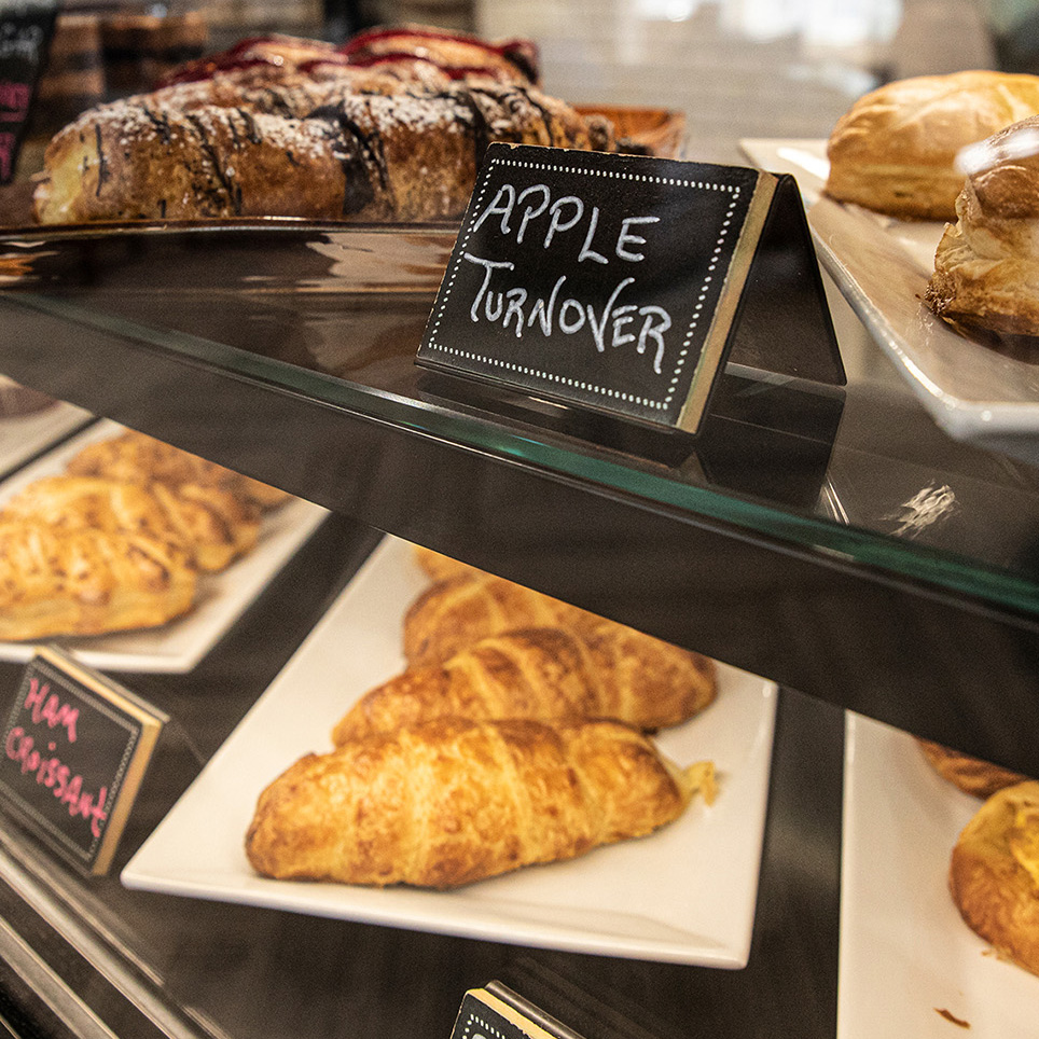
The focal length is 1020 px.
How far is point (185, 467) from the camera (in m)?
0.55
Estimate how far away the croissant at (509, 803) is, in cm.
34.6
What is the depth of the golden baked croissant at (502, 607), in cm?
43.1
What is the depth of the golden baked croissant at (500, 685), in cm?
39.9
